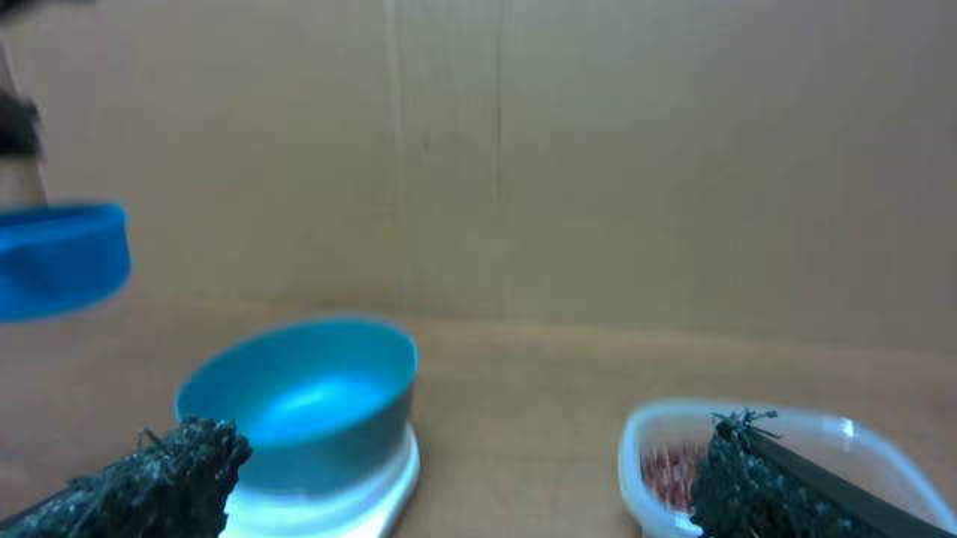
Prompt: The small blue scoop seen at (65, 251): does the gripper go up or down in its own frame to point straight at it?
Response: down

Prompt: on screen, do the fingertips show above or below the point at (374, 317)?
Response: Below

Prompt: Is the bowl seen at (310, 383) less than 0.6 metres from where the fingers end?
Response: Yep

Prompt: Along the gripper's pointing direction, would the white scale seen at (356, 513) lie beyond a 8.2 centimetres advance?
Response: Yep

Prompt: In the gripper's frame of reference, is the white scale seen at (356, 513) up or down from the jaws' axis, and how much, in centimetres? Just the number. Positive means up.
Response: -21.2

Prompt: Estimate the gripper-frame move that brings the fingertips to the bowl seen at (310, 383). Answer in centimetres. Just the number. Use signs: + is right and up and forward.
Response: [-14.6, -19.8, 27.1]

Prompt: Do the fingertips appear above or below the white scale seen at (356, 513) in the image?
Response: Above

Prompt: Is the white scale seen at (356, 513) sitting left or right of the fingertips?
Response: left

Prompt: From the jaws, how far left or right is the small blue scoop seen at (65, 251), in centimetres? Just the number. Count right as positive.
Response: -21.7

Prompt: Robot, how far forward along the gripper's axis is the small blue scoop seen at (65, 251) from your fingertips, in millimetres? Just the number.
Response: 160

